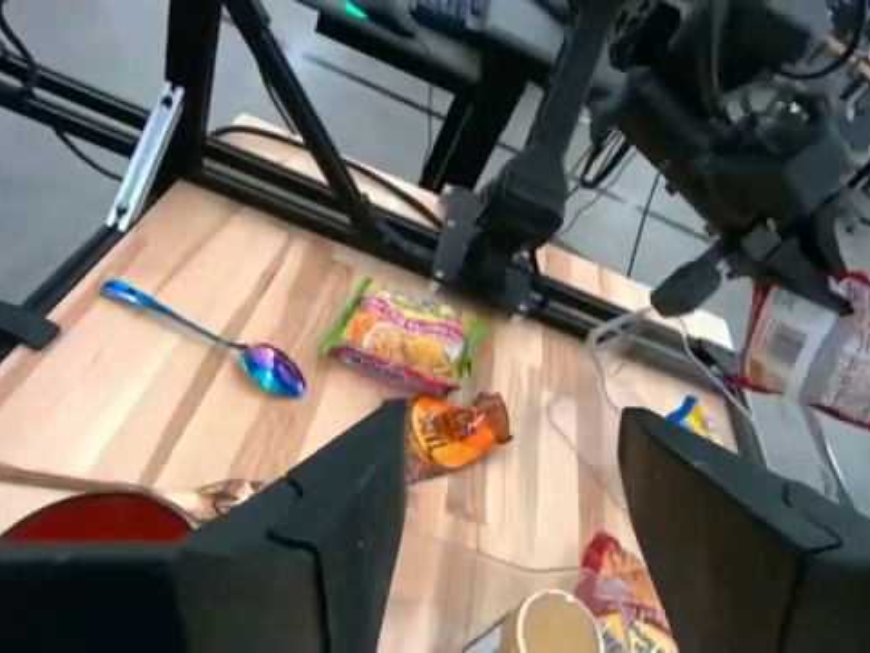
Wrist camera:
If the copper spoon at (214, 497) tows the red-and-white packet at (821, 356) behind it, which way is the pair heading in the image, left or right?
Left.
Would a small pan to the left move the red-and-white packet at (821, 356) closer to the edge of the picture?
Yes.
